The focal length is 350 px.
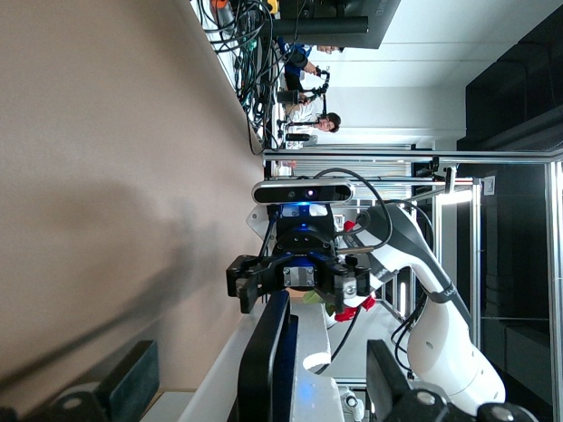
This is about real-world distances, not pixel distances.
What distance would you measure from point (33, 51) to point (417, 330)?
2.163 ft

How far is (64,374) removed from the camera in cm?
25.5

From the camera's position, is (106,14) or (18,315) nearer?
(18,315)

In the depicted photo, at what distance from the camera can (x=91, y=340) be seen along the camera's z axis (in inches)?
11.25

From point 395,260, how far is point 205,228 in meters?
0.326

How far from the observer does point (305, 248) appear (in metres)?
0.368

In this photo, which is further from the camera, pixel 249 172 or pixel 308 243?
pixel 249 172

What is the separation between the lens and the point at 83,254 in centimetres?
27.5

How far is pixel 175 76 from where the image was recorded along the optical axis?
463 millimetres

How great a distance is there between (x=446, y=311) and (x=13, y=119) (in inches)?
24.85

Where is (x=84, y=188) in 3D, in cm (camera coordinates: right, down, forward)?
(-15.4, -1.7, 27.6)

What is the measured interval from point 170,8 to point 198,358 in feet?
1.703

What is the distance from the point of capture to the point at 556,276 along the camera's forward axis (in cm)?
134.2

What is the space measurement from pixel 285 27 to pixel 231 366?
88.8 cm

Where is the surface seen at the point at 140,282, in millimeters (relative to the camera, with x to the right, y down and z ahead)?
(-150, 76, 373)

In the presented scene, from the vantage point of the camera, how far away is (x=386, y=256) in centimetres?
56.5

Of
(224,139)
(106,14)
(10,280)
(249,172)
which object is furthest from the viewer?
(249,172)

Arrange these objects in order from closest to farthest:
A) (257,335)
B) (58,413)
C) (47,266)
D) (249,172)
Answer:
(58,413) → (257,335) → (47,266) → (249,172)

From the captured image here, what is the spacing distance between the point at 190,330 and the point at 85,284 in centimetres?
29.1

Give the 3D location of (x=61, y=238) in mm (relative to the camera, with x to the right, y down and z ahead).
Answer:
(-156, 20, 249)

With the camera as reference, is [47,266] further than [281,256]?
No

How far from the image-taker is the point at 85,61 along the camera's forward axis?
27.5cm

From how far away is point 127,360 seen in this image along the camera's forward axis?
130 mm
